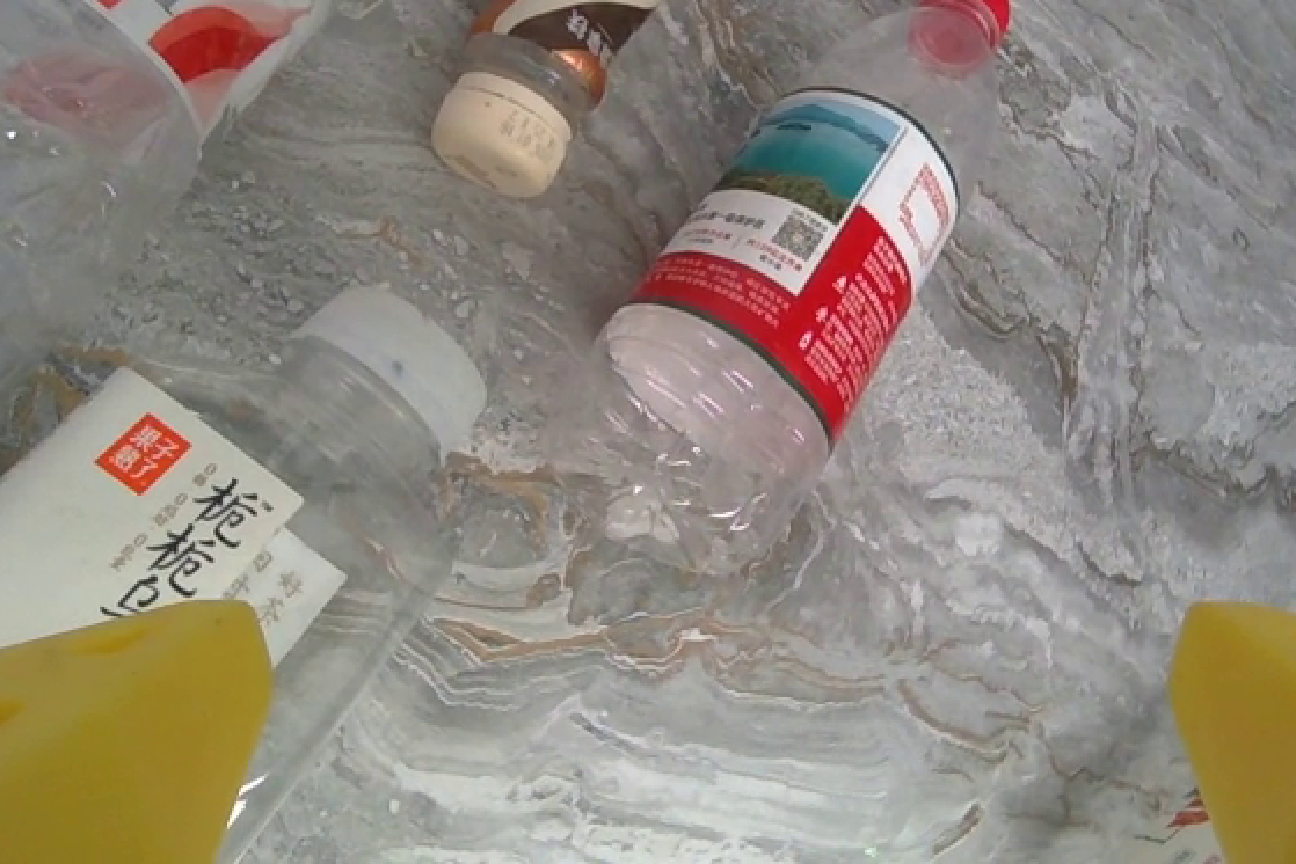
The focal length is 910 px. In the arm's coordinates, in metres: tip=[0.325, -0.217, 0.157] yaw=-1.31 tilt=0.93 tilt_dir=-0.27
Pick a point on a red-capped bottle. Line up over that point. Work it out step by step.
Red-capped bottle: pixel (798, 276)
Spot straight below the gripper: (377, 627)
Gap right in the picture ≈ 0.076 m
Gap up in the picture ≈ 0.080 m
Picture right, in the arm's axes = (cos(yaw), sin(yaw)) = (cos(-1.31), sin(-1.31)) = (0.258, -0.966)
Picture up, in the arm's axes = (-sin(yaw), cos(yaw)) = (0.966, 0.258)
Move = gap right × picture right + gap up × picture up = 0.076 × (0.258, -0.966) + 0.080 × (0.966, 0.258) = (0.097, -0.053) m
Goal = tip + move = (0.325, -0.217) + (0.097, -0.053) = (0.422, -0.270) m
Distance to move = √(0.097² + (-0.053)²) = 0.111 m
Lined up already (within 0.02 m)? 0.111 ≥ 0.02, so no
